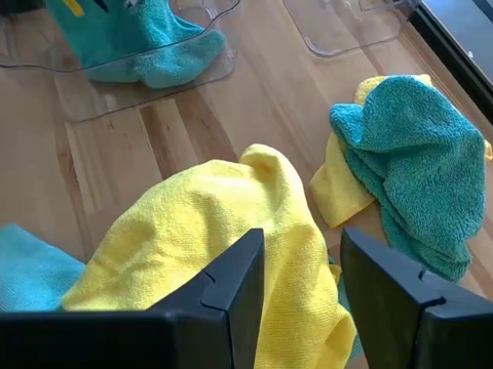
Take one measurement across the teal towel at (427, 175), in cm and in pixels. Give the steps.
Physical size ≈ 11.5 cm
Opposite edges: (380, 201), (483, 146)
Size in pixels = √((483 - 380)² + (201 - 146)²) = 117 px
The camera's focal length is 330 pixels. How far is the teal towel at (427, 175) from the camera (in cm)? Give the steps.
Distance = focal length × physical size / size in pixels = 330 × 11.5 / 117 = 32.4 cm
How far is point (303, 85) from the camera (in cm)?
43.9
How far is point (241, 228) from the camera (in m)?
0.279
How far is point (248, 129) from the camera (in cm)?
40.8
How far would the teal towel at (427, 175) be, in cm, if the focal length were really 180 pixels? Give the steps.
Distance = focal length × physical size / size in pixels = 180 × 11.5 / 117 = 17.7 cm
